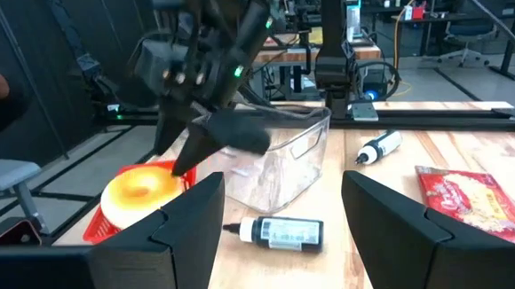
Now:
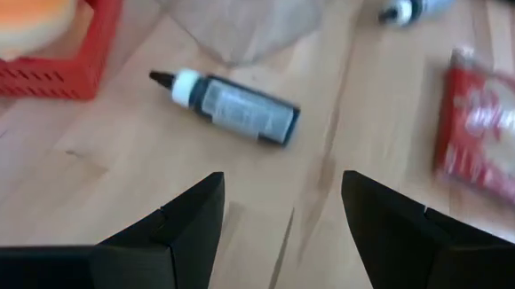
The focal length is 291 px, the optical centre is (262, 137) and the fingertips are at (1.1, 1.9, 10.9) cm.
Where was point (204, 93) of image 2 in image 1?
[260, 228]
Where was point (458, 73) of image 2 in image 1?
[423, 177]
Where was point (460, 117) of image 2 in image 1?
[435, 201]
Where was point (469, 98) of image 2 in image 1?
[436, 189]
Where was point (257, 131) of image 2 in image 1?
[300, 242]
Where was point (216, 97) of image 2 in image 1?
[268, 227]
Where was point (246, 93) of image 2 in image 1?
[286, 221]
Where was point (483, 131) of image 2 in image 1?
[457, 205]
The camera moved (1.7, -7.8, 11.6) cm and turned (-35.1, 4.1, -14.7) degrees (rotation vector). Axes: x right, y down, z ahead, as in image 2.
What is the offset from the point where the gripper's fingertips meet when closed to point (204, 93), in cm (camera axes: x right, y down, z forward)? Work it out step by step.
Same point in image 1: (260, 228)
Lens distortion: small
With the camera's turn undone = (260, 228) rotated by (35.1, -4.1, 14.7) degrees = (239, 39)
Shift in y = 39 - 93 = -54 px
Pixels from centre = 39 - 137 = -98 px
Depth = (focal length * move down - pixels from centre * move ahead) / shift = (291 * (-7.8) - (-98) * 11.6) / (-54) = (-2269.8 - (-1136.8)) / (-54) = -1133 / (-54) = 21.0 cm
Right of the camera = (x - centre x) * depth / focal length = (204 - 262) * 21.0 / 291 = -4.2 cm
Down from the camera = (y - centre y) * depth / focal length = (93 - 137) * 21.0 / 291 = -3.2 cm
From the fingertips = (right, down, depth) - fingertips = (-4.2, -3.2, 21.0) - (1.1, 1.9, 10.9) = (-5.3, -5.1, 10.1) cm
Between the fingers? no
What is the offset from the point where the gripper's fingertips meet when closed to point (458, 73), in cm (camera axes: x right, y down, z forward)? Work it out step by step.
Same point in image 1: (423, 177)
Lens distortion: small
With the camera's turn undone = (423, 177) rotated by (35.1, -4.1, 14.7) degrees = (414, 33)
Shift in x = 414 - 458 = -44 px
Pixels from centre = 414 - 262 = 152 px
Depth = (focal length * move right - pixels from centre * move ahead) / shift = (291 * 1.7 - 152 * 11.6) / (-44) = (494.7 - 1763.2) / (-44) = -1268.5 / (-44) = 28.8 cm
Right of the camera ≈ 19.6 cm
Down from the camera ≈ -6.5 cm
From the fingertips = (right, down, depth) - fingertips = (19.6, -6.5, 28.8) - (1.1, 1.9, 10.9) = (18.5, -8.4, 17.9) cm
Between the fingers? no
